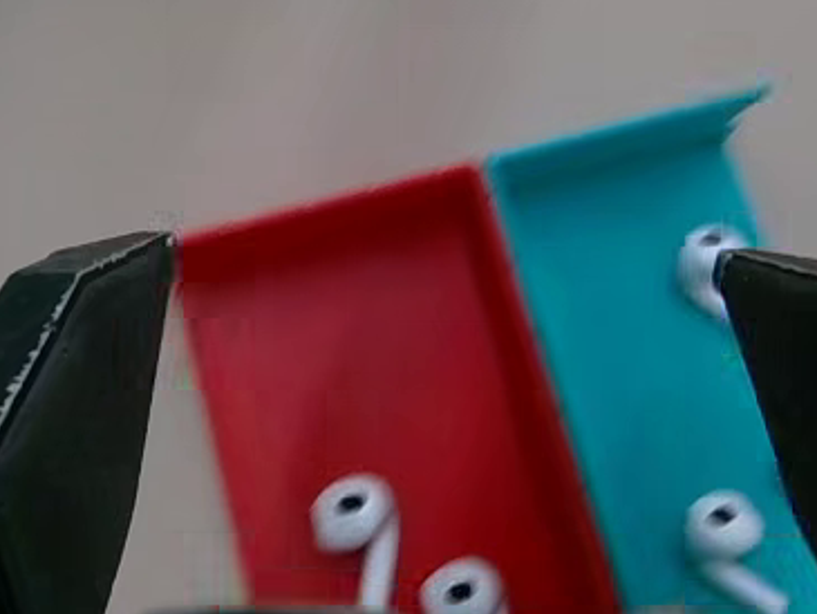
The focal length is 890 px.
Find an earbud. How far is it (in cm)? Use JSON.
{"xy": [357, 512], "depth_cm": 18.4}
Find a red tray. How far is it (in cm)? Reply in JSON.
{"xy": [361, 339], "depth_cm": 19.7}
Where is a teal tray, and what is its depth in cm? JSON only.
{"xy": [670, 175], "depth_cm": 21.0}
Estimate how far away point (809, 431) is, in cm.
8.5
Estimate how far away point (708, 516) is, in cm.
18.6
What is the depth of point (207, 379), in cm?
19.4
